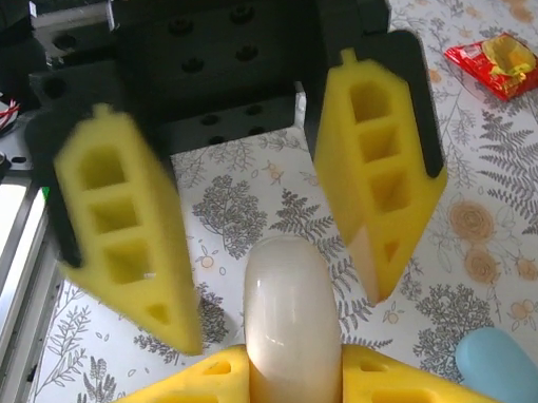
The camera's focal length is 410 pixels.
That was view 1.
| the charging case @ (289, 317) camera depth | 8.1 cm. |
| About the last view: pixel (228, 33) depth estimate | 11.6 cm. |
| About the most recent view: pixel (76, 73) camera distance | 10.4 cm. |
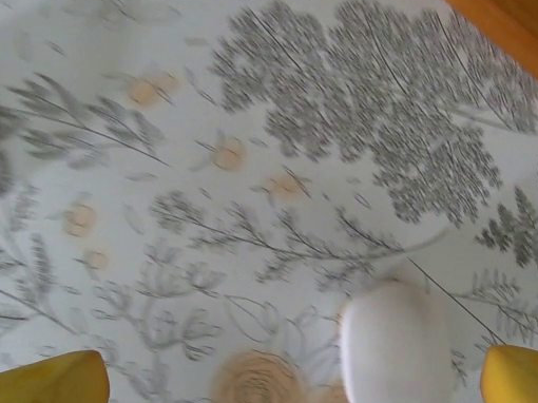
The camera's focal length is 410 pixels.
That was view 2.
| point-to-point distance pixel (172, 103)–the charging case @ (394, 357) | 14.1 cm. |
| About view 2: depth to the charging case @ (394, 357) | 15.0 cm. |
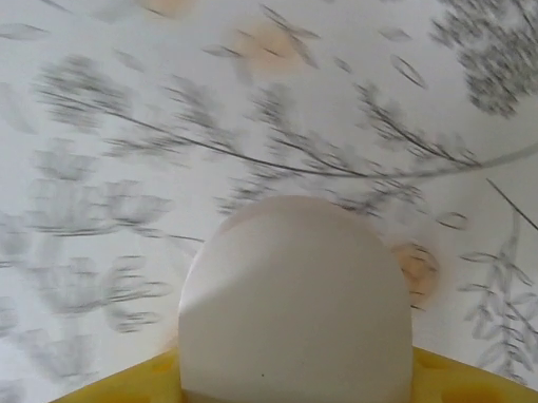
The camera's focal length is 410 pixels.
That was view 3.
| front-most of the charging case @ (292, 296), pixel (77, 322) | The charging case @ (292, 296). |
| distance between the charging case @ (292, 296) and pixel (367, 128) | 5.4 cm. |
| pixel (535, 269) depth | 10.3 cm. |
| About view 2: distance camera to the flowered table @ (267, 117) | 18.7 cm. |
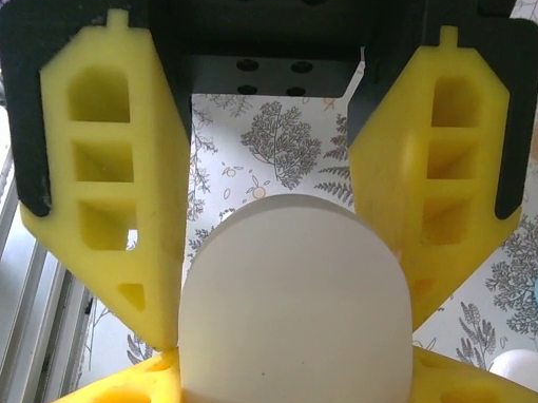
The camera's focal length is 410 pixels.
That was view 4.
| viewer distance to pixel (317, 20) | 10.1 cm. |
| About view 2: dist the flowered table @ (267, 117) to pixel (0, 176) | 11.7 cm. |
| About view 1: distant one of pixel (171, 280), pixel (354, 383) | Pixel (171, 280). |
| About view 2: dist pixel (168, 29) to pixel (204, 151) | 5.9 cm. |
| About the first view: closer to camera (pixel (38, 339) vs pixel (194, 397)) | Pixel (194, 397). |
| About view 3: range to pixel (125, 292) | 11.2 cm. |
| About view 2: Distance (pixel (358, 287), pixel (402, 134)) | 7.3 cm. |
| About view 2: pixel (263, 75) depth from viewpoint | 19.0 cm. |
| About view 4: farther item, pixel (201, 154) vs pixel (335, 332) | Pixel (201, 154). |
